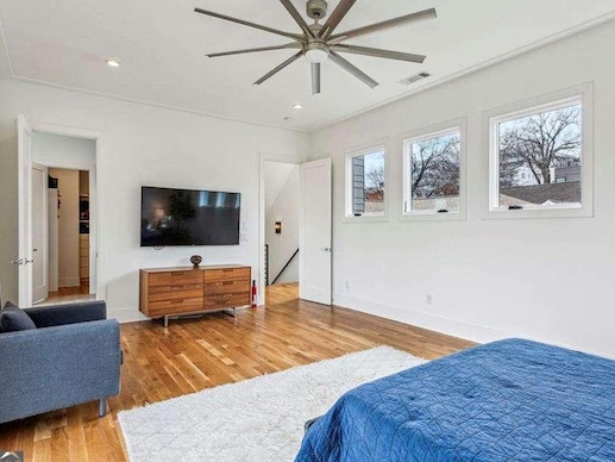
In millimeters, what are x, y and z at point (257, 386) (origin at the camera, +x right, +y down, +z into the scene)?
(-384, 1207, 3001)

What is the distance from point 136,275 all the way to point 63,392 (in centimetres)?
295

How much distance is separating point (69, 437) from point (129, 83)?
378 cm

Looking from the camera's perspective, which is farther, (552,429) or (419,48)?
(419,48)

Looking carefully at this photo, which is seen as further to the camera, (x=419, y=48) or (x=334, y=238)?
(x=334, y=238)

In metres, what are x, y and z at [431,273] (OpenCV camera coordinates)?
(1.52, 0.52, 4.58)

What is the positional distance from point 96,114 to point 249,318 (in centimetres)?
332

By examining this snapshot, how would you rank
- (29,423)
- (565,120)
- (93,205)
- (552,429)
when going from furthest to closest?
1. (93,205)
2. (565,120)
3. (29,423)
4. (552,429)

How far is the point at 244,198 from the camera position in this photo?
6122 mm

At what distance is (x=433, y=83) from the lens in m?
4.41

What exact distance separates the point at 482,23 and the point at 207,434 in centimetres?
366

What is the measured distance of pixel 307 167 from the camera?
260 inches

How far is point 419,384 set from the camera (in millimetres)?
1500

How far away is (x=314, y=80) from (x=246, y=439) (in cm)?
267

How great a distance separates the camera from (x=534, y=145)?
3664 millimetres

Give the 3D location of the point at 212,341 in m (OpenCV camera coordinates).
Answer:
(-1.04, 1.21, 4.28)

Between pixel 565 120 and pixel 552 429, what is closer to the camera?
pixel 552 429

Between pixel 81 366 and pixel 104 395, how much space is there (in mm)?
258

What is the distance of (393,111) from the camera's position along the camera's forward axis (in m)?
5.13

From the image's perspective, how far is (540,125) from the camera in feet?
11.8

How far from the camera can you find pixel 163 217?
17.3 ft

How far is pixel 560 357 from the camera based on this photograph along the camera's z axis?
5.80 ft

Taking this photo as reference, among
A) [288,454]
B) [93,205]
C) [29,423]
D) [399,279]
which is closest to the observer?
[288,454]
